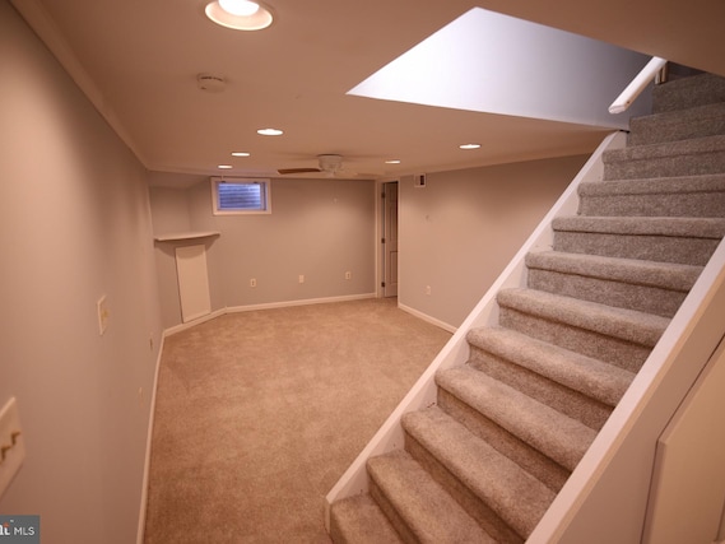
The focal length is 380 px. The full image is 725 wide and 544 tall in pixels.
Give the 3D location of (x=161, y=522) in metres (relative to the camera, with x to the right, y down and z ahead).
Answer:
(-1.10, 1.37, 2.06)

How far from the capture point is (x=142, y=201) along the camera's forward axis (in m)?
3.56

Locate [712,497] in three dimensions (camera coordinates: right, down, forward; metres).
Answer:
(1.46, 0.94, 1.59)

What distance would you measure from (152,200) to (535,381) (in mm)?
4664

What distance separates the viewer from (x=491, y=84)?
6.18 feet

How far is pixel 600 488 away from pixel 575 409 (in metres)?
0.44

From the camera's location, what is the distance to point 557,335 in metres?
1.84

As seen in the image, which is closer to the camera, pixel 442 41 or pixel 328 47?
pixel 328 47

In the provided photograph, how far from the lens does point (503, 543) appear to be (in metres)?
1.46

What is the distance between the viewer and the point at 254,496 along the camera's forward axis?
88.9 inches

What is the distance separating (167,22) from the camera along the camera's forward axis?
0.98 m

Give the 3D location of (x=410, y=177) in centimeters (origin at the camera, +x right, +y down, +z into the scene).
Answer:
(71, -139, 560)

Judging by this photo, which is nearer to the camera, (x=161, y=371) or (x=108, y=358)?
(x=108, y=358)

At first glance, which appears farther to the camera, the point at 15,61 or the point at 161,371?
the point at 161,371

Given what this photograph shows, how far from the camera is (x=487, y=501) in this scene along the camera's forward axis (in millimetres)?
1468

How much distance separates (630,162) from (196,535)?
10.6 feet

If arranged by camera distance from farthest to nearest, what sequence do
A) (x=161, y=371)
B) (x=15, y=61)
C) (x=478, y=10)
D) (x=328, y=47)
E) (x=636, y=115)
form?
1. (x=161, y=371)
2. (x=636, y=115)
3. (x=478, y=10)
4. (x=328, y=47)
5. (x=15, y=61)

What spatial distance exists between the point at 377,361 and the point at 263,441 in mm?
1657

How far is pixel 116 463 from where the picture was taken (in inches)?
60.3

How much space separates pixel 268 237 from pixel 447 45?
181 inches

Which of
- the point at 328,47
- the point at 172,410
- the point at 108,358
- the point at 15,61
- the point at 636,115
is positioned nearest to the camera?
the point at 15,61

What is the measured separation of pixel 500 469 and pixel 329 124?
189cm

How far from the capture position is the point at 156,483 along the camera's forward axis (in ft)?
7.68
